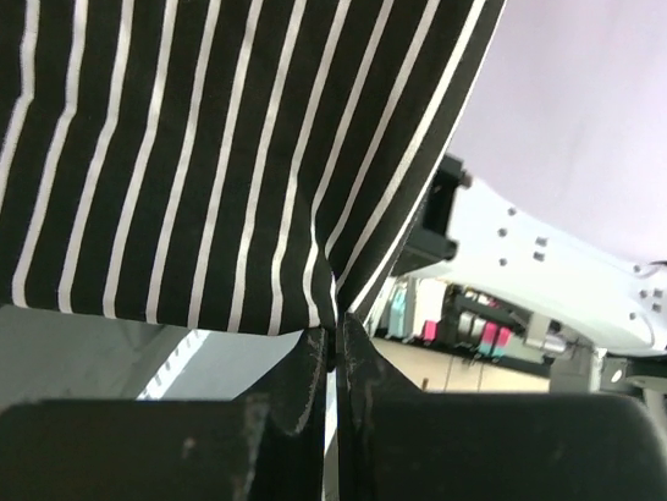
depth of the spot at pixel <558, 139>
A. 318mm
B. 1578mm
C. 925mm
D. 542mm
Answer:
D.
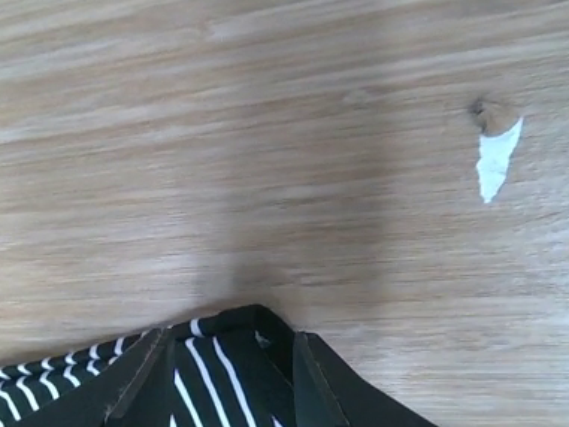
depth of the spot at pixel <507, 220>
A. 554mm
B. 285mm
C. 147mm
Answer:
C.
